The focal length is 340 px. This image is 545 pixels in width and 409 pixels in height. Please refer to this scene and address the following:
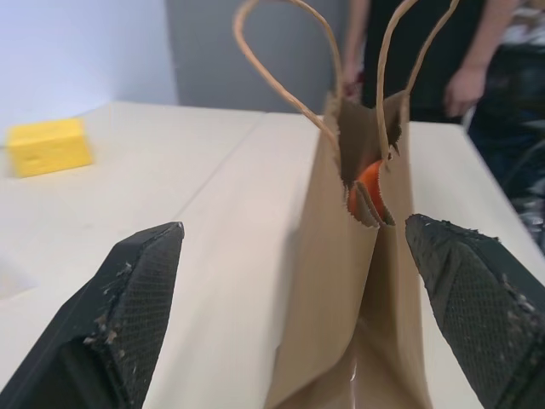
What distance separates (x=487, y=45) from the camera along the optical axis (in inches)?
32.64

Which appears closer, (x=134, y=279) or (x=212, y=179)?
(x=134, y=279)

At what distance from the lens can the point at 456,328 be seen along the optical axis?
0.077m

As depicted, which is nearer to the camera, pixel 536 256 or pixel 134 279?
pixel 134 279

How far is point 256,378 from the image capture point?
22.7 centimetres

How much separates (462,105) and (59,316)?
1007mm

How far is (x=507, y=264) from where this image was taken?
68mm

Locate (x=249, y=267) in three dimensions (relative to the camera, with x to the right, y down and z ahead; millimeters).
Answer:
(-22, 59, 322)

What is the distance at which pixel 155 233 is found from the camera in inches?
3.31

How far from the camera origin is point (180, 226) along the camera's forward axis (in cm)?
9.9

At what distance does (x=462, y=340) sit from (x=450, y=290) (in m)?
0.011

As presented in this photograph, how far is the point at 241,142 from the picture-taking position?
22.92 inches

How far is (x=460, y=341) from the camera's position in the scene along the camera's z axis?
0.076 metres

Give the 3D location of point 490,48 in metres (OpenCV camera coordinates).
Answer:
(0.550, -0.395, 0.832)

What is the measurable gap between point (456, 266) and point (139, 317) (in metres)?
0.070

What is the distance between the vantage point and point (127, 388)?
0.064 metres

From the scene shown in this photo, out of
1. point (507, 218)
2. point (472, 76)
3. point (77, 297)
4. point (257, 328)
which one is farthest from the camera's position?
point (472, 76)

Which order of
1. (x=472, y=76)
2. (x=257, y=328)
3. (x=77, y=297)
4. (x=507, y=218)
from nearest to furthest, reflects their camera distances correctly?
(x=77, y=297) → (x=257, y=328) → (x=507, y=218) → (x=472, y=76)

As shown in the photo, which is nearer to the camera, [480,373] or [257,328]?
[480,373]

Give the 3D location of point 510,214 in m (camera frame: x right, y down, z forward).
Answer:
(0.286, 0.010, 0.398)

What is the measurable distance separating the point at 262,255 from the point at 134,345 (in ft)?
0.892
